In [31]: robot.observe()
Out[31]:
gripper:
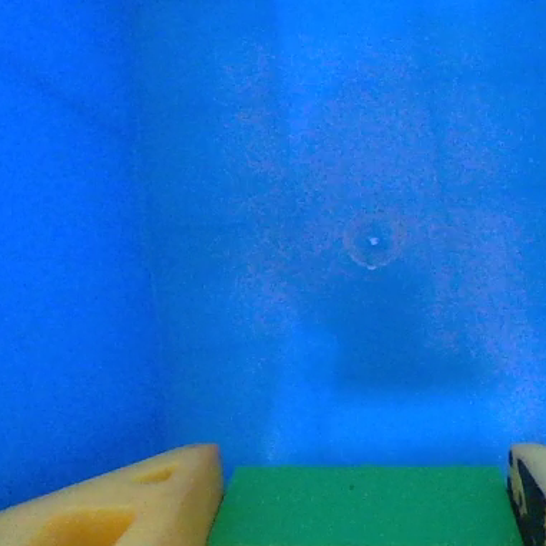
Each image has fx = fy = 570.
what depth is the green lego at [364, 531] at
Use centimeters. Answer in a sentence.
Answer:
The z-distance from the camera to the green lego at [364, 531] is 8.1cm.
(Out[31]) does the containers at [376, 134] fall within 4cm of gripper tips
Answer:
no
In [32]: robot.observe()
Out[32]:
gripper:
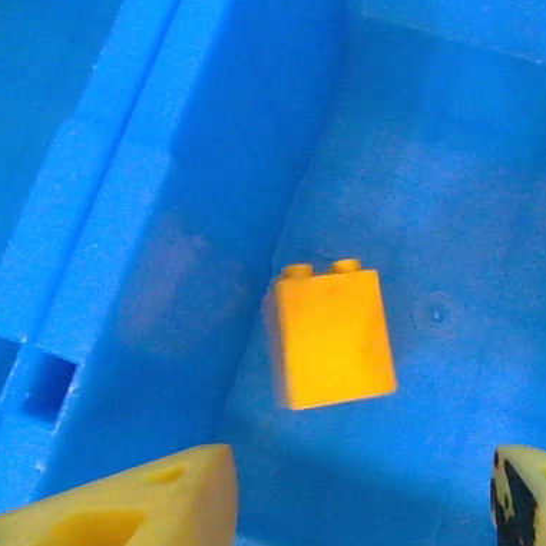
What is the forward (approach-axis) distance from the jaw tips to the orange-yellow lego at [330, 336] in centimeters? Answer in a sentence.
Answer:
Along where the gripper points, the separation between its tips and the orange-yellow lego at [330, 336] is 7.7cm.
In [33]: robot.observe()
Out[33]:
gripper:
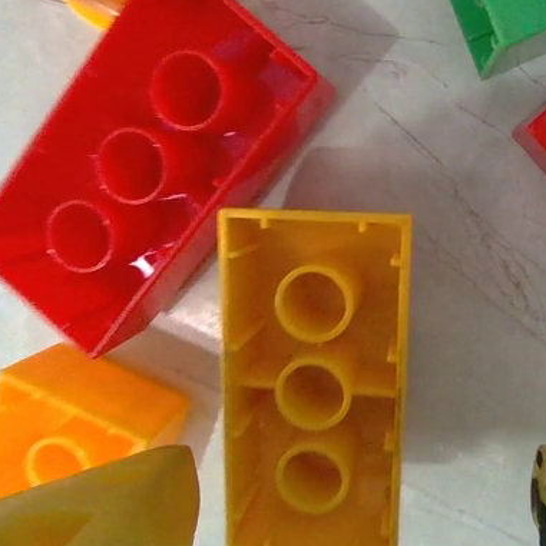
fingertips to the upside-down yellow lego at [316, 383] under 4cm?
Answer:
yes
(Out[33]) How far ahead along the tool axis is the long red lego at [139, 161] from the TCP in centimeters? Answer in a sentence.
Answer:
The along-axis distance from the fingertips to the long red lego at [139, 161] works out to 2.9cm.
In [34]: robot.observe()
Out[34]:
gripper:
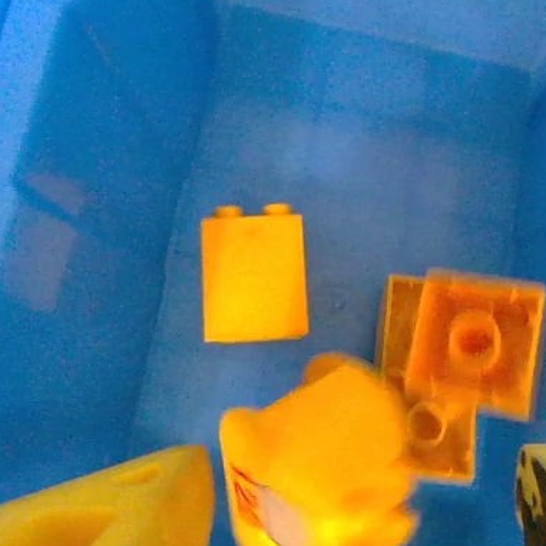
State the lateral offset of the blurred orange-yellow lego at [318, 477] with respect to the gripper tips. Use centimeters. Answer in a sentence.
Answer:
For the fingers to line up with the blurred orange-yellow lego at [318, 477], the hand should shift 0.9cm left.
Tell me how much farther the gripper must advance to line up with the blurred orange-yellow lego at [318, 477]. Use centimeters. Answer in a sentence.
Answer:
The approach-axis offset between the TCP and the blurred orange-yellow lego at [318, 477] is 1.9cm.
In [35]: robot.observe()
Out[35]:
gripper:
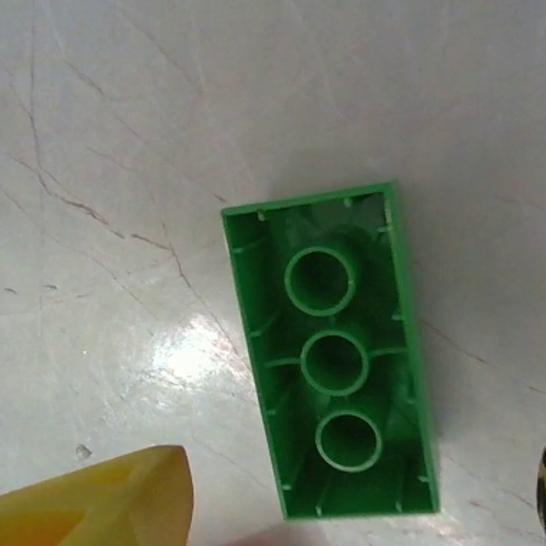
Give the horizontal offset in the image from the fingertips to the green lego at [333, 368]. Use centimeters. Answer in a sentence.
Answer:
The off-center distance of the green lego at [333, 368] from the gripper centerline is 0.6cm left.
